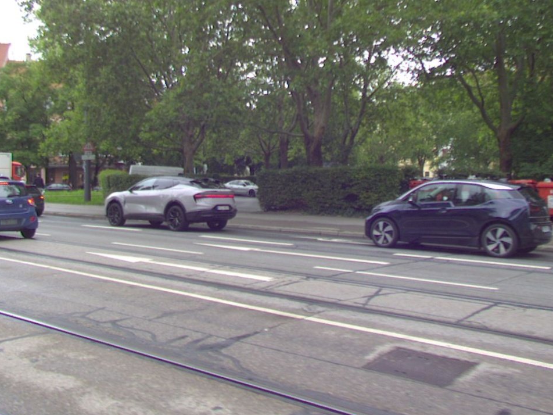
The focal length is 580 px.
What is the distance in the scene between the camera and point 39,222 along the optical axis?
45.7 ft

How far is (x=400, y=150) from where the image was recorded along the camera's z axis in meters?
70.6

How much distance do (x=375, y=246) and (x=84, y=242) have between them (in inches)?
270

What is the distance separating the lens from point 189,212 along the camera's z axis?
16908 millimetres

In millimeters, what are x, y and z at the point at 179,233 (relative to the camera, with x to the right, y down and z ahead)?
(-2833, 723, 16768)

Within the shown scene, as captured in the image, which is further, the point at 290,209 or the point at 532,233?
the point at 290,209

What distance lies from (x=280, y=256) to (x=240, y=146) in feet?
159

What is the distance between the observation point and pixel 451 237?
12665mm

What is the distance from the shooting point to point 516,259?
11.4 meters

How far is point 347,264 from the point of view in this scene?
10.3 m

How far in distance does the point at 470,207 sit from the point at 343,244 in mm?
3125

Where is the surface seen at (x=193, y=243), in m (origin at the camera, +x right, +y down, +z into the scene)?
(-1.96, 0.83, 13.65)

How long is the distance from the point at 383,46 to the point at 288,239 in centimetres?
643

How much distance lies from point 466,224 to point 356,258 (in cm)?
285

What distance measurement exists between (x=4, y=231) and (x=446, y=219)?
391 inches

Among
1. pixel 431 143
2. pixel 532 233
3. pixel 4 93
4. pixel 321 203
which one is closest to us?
pixel 532 233

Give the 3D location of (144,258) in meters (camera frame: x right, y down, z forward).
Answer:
(-2.38, 0.89, 10.45)

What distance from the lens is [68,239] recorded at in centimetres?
1396

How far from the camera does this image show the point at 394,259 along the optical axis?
36.7 ft

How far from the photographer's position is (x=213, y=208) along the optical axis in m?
16.7

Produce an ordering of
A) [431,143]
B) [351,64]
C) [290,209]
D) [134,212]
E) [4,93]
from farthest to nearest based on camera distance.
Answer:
[431,143]
[4,93]
[290,209]
[351,64]
[134,212]

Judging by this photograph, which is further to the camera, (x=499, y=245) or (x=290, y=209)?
(x=290, y=209)

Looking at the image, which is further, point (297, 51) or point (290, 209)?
point (290, 209)
